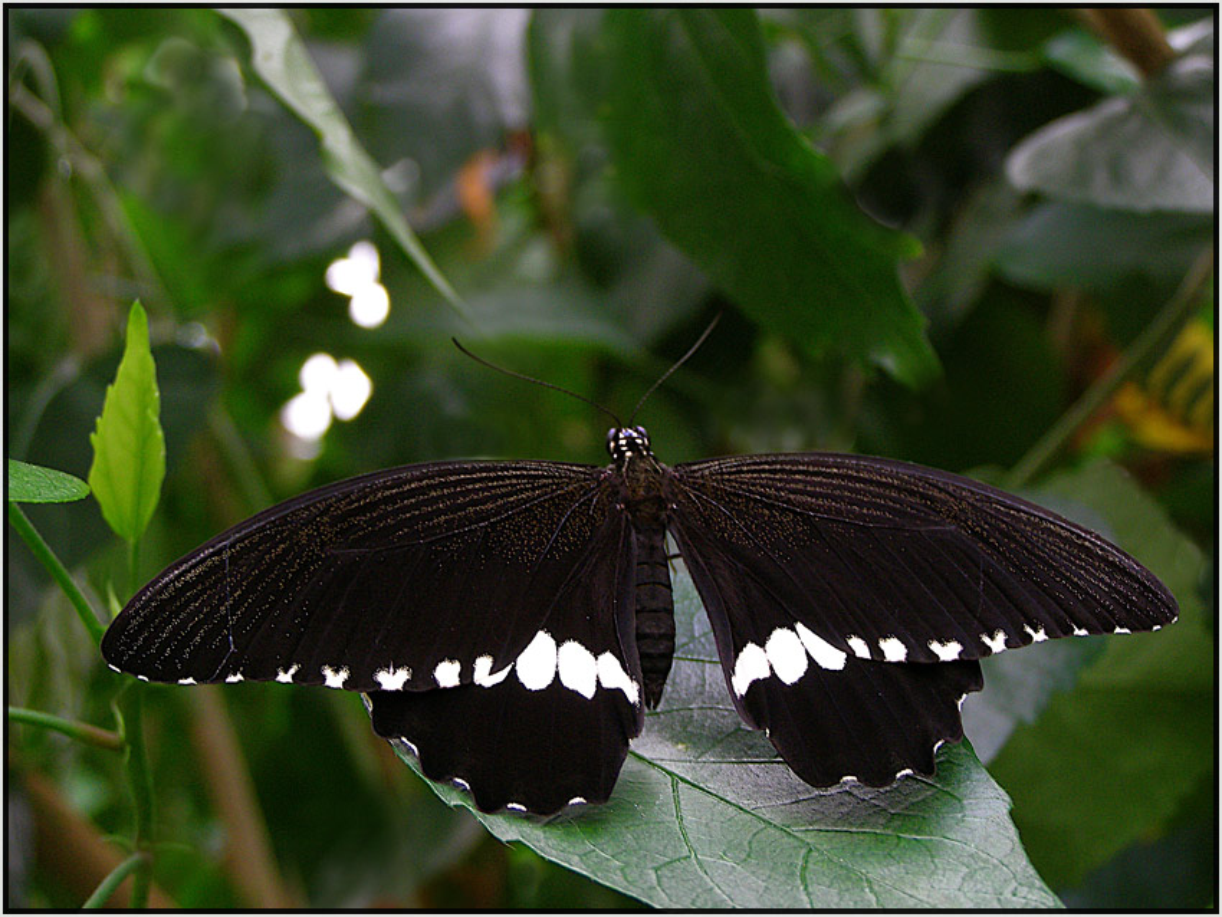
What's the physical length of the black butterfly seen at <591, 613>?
9.4cm or so.
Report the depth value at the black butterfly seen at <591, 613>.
Roughly 14.0cm.
